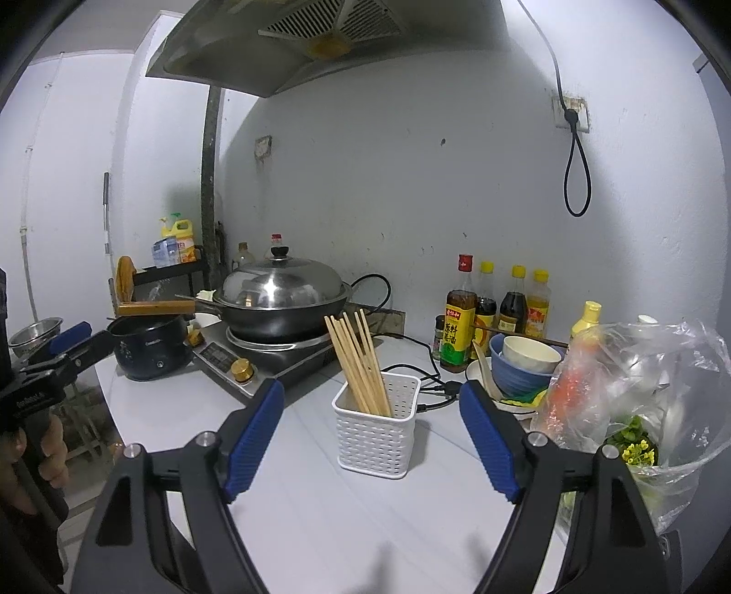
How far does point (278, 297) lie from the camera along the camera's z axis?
524mm

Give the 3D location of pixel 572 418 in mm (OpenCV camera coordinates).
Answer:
(214, 119, 221)

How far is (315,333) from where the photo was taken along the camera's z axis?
582mm

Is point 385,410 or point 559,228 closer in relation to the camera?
point 385,410

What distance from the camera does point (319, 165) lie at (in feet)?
2.640

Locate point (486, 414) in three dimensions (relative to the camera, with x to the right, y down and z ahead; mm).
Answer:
(42, 39, 88)

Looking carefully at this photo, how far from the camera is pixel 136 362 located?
18.64 inches

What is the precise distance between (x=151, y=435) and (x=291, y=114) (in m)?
1.032

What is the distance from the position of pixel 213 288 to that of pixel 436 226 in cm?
97.6

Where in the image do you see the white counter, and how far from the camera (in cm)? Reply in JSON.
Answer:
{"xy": [365, 525], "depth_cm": 26.1}

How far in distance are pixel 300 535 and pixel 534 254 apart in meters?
0.690

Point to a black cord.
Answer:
[451, 388]

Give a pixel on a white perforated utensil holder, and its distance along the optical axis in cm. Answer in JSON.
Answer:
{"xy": [377, 427], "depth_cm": 31.0}

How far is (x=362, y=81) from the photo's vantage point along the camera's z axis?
647 mm

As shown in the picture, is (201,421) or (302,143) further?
(302,143)

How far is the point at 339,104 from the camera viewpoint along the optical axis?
709 mm

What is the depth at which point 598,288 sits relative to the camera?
0.495 metres

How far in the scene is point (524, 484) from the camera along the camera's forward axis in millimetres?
58

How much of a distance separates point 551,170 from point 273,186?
35.20 inches

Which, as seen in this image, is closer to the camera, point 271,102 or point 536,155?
point 536,155
